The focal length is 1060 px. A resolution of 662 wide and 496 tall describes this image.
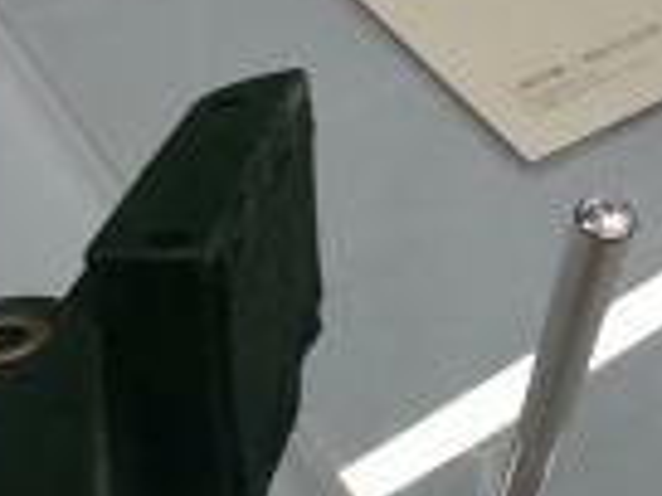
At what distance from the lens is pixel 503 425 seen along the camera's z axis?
0.159 m

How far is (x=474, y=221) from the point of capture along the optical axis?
0.187m

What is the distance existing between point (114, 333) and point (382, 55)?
0.484ft

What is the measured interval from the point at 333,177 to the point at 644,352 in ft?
0.211

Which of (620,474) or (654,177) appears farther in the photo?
(654,177)

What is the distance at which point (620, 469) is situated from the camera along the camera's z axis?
154 millimetres

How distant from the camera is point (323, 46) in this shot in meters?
0.220

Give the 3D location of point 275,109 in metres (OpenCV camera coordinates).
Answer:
(-0.005, -0.013, 0.100)

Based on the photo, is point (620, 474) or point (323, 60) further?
point (323, 60)

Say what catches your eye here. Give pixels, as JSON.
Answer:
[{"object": "upright metal pin", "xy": [557, 386]}]

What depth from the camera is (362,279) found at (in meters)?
0.178

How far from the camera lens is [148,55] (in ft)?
0.712

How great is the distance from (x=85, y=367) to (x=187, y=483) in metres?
0.015

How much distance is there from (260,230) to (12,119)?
0.423 feet

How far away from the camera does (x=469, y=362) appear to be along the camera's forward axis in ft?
0.548

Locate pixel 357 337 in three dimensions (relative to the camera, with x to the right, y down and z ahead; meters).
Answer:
(0.005, 0.014, 0.170)

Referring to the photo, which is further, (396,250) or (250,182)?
(396,250)

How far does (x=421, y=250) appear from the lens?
182mm
